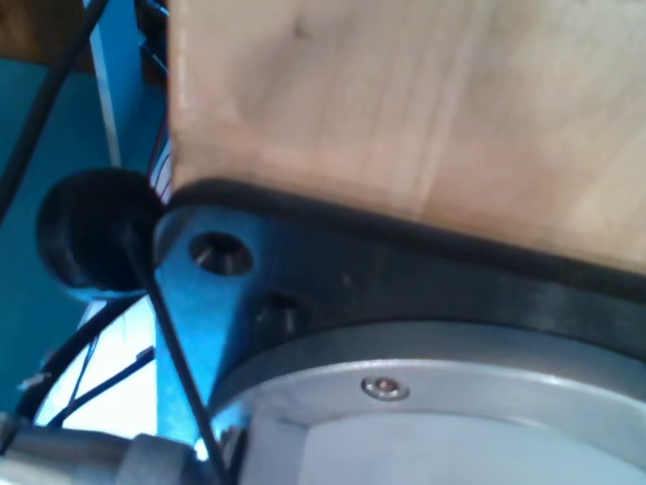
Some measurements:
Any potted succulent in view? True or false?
false
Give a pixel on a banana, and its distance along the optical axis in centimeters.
can't see any banana
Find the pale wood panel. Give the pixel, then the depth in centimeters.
x=417, y=54, 10.8 centimetres
